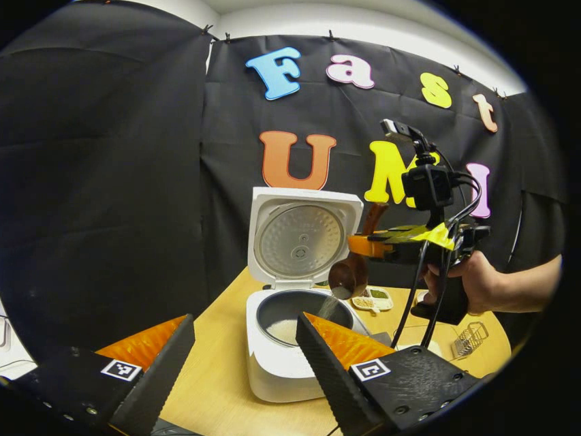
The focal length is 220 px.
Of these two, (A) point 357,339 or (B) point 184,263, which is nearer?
(A) point 357,339

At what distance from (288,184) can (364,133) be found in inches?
16.02

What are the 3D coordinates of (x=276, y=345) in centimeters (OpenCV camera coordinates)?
(-1.3, 23.7, 30.1)

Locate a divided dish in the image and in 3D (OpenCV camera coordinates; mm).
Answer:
[372, 298], at (288, 301, 651)

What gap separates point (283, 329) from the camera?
44.1 cm

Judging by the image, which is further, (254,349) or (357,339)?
(254,349)

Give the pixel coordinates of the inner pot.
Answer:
(295, 312)

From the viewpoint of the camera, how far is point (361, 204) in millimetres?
416

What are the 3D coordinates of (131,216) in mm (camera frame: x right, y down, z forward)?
(-528, -7, 585)

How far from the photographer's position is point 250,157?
0.856 metres

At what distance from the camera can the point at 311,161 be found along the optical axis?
862 millimetres

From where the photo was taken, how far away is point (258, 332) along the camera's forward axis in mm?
317

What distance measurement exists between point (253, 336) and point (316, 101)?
946mm

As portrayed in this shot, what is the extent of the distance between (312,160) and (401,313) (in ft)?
2.363

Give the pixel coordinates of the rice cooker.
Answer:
(282, 364)

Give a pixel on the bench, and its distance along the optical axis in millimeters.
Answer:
[219, 385], 269 millimeters

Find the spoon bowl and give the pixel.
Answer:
(349,276)

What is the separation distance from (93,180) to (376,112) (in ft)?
3.563

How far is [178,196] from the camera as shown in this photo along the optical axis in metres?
0.761

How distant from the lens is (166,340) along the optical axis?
0.289 ft

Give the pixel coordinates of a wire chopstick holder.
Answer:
[469,340]

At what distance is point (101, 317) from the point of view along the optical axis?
0.464 m
